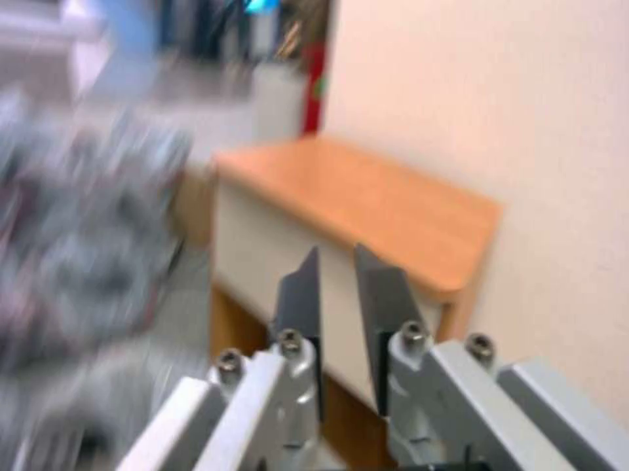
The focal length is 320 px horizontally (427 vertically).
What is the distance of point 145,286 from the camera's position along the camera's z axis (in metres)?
0.44

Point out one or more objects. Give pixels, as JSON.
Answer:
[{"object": "nightstand", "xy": [367, 202]}]

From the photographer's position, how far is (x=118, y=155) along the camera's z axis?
0.50 m

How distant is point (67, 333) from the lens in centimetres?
37.9

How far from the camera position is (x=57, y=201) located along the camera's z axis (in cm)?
43.4
